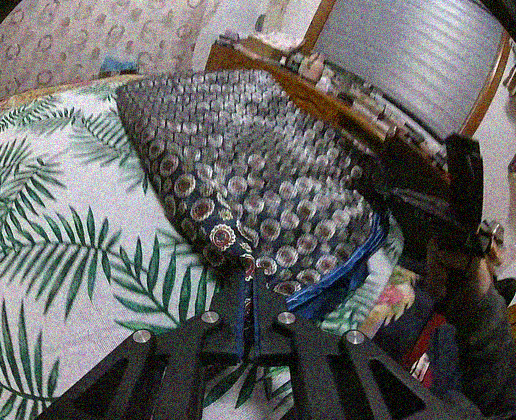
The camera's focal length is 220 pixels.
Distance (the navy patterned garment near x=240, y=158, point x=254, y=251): 0.100 m
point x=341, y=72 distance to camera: 1.408 m
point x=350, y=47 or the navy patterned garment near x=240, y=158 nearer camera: the navy patterned garment near x=240, y=158
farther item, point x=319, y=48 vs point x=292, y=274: point x=319, y=48
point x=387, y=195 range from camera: 0.231 m
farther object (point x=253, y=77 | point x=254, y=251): point x=253, y=77
